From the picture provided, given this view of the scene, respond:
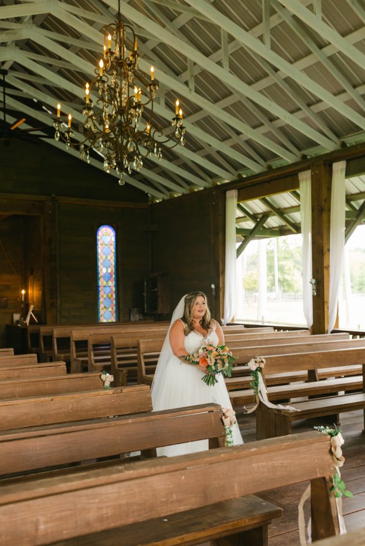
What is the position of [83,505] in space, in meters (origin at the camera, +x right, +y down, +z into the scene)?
(-0.30, 0.70, 1.52)

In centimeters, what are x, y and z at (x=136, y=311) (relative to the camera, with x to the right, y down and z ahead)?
(-122, 102, 1323)

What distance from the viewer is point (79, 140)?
471 inches

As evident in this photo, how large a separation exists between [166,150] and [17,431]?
32.6 ft

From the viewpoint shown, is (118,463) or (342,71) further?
(342,71)

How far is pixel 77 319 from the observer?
41.7ft

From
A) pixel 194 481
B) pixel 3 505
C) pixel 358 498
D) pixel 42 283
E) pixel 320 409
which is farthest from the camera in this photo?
pixel 42 283

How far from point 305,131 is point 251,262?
26.0 ft

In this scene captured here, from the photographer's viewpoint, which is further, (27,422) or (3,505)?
(27,422)

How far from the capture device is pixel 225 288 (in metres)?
10.8

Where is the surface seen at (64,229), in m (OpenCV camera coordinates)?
(-3.00, -1.10, 12.70)

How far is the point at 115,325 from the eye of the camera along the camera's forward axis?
9.90 meters

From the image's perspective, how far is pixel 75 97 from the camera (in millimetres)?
11445

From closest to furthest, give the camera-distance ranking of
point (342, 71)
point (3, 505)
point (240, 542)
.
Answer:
1. point (3, 505)
2. point (240, 542)
3. point (342, 71)

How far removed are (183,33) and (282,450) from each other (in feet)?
24.2

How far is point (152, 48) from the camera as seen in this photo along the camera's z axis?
27.9ft

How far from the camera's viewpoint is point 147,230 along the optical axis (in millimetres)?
13646

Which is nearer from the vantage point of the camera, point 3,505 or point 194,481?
point 3,505

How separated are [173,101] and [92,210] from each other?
4377mm

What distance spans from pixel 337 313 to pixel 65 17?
634 centimetres

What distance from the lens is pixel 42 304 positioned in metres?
12.9

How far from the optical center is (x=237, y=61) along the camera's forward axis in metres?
7.95

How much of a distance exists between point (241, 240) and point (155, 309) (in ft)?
12.0
